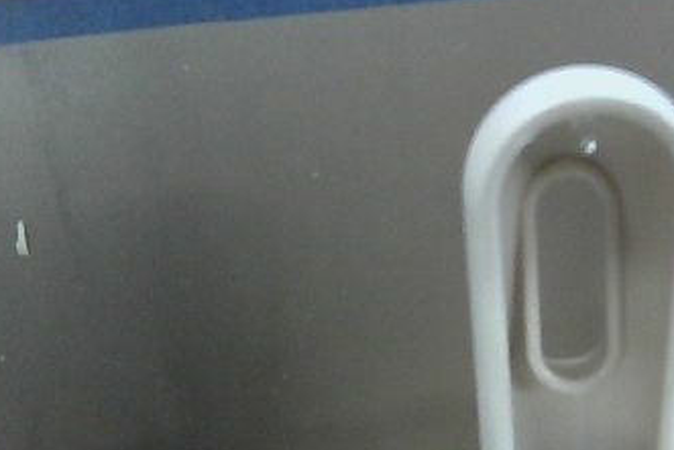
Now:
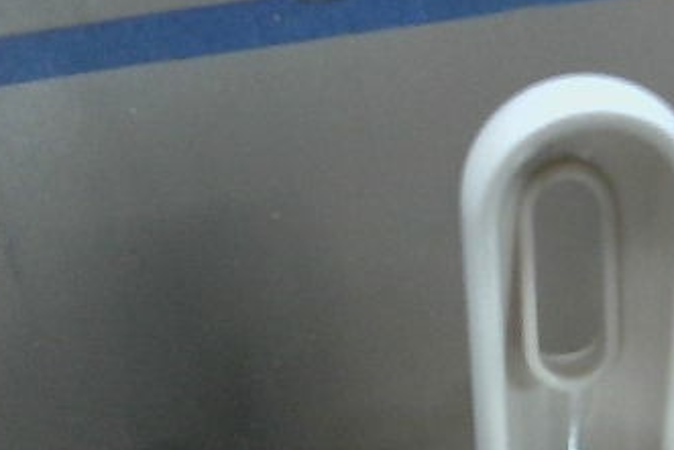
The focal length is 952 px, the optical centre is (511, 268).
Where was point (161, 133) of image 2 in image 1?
[211, 90]
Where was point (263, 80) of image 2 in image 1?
[311, 44]
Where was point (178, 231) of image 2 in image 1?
[222, 185]
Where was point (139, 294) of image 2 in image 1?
[181, 243]
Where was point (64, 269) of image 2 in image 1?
[111, 217]
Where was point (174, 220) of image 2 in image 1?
[218, 175]
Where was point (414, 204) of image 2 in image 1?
[447, 170]
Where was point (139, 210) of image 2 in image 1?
[186, 163]
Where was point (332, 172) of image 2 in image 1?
[372, 135]
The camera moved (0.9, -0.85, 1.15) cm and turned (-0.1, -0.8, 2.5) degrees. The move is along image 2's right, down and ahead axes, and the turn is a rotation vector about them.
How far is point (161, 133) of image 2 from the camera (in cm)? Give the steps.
Same point in image 1: (211, 90)
Lens distortion: small
With the camera's turn undone = (211, 90) rotated by (0.1, 0.8, -2.5) degrees = (218, 102)
Shift in x = 218 - 161 = 57 px
Pixels from centre = 218 - 511 = -293 px
Depth = (focal length * move right - pixels from centre * move ahead) / shift = (952 * 0.9 - (-293) * 1.15) / 57 = (856.8 - (-336.95)) / 57 = 1193.75 / 57 = 20.9 cm
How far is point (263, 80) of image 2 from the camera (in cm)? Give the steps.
Same point in image 1: (311, 44)
Lens distortion: small
With the camera's turn undone = (311, 44) rotated by (0.1, 0.8, -2.5) degrees = (315, 52)
Shift in x = 315 - 263 = 52 px
Pixels from centre = 315 - 511 = -196 px
Depth = (focal length * move right - pixels from centre * move ahead) / shift = (952 * 0.9 - (-196) * 1.15) / 52 = (856.8 - (-225.4)) / 52 = 1082.2 / 52 = 20.8 cm
